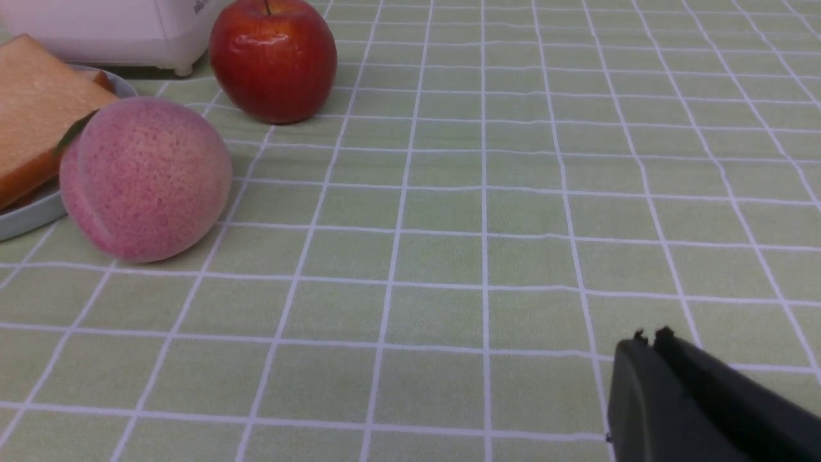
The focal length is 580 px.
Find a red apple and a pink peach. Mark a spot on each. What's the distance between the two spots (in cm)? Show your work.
Red apple: pixel (273, 58), depth ≈ 35.2 cm
Pink peach: pixel (146, 179), depth ≈ 26.2 cm
Gap across the image ≈ 8.9 cm
Depth gap = 35.2 − 26.2 = 9.0 cm
Straight-line distance = √(gap across the image² + depth gap²) = √(8.9² + 9.0²) = 12.7 cm
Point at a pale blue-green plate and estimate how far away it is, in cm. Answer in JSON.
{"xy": [28, 214], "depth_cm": 30.8}
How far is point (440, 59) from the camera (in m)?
0.471
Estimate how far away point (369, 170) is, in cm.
36.3
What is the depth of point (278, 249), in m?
0.311
